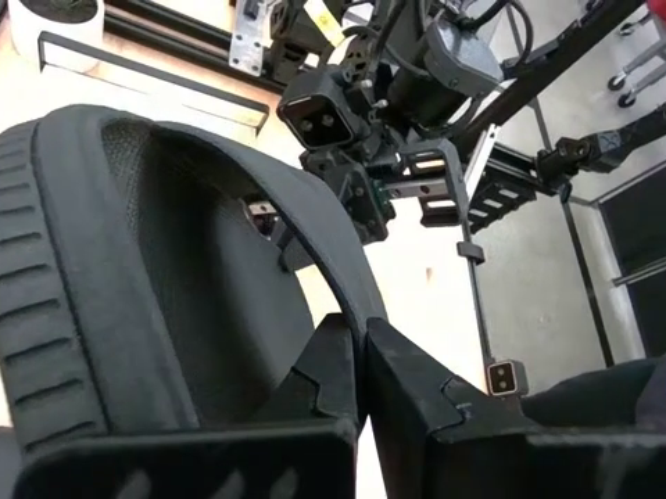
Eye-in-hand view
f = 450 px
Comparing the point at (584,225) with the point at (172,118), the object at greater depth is the point at (584,225).
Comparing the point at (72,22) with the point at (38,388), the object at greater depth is the point at (72,22).
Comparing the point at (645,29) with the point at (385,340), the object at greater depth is the point at (645,29).
